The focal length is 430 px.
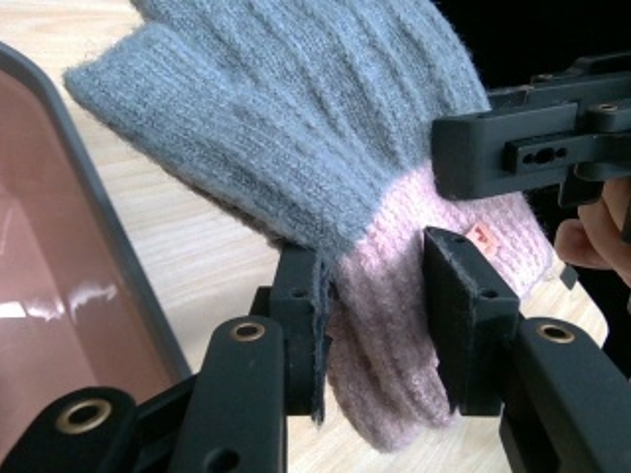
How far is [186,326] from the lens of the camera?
10.07 inches

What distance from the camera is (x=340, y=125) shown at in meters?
0.118

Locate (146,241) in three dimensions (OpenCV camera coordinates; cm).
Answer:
(-10.5, 0.3, 27.1)

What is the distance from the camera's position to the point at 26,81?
7.32 inches

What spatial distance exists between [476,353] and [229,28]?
9.6 cm

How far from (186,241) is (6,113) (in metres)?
0.118

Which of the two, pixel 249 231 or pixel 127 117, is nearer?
pixel 127 117

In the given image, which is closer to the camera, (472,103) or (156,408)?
(156,408)

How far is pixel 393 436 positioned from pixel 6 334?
0.189 m

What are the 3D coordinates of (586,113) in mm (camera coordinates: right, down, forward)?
(76, -34, 115)

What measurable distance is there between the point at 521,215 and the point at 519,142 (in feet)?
0.113

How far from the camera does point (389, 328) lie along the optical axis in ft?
0.377

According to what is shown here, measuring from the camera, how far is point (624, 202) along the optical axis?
0.529ft

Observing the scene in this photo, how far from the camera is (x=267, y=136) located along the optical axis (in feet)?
0.356

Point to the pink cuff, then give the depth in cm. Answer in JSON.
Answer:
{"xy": [383, 326], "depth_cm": 11.5}

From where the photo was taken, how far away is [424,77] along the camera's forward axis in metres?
0.125

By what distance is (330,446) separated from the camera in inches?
10.36

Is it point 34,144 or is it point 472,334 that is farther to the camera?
point 34,144
